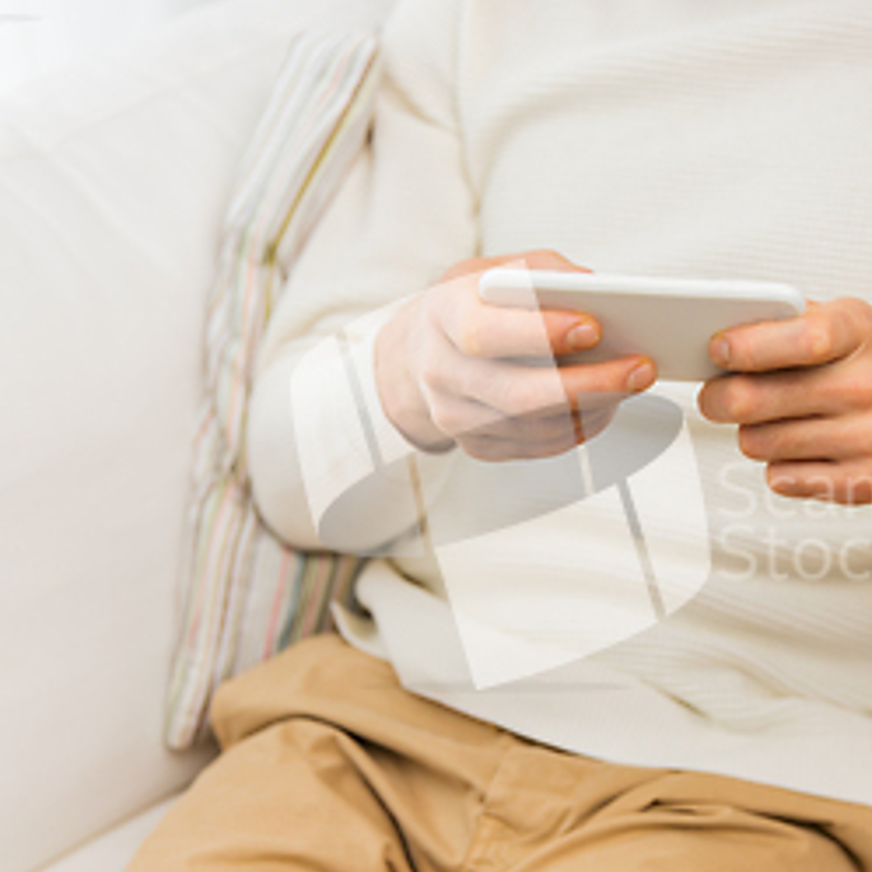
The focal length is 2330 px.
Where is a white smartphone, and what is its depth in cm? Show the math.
Position in the image: (649, 313)
Opposite edges: (481, 292), (800, 313)
Size in pixels = sqrt((800 - 481)^2 + (313 - 292)^2) = 320 px
True size ≈ 13.8 cm
Depth = focal length * true size / size in pixels = 2330 * 13.8 / 320 = 100.5 cm
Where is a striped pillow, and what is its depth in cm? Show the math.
Position in the image: (250, 278)
Opposite edges: (187, 747), (313, 33)
Size in pixels = sqrt((313 - 187)^2 + (747 - 33)^2) = 725 px
True size ≈ 40.9 cm
Depth = focal length * true size / size in pixels = 2330 * 40.9 / 725 = 131.4 cm
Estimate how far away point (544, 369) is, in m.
1.056
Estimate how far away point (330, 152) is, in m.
1.321
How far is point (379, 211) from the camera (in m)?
1.313
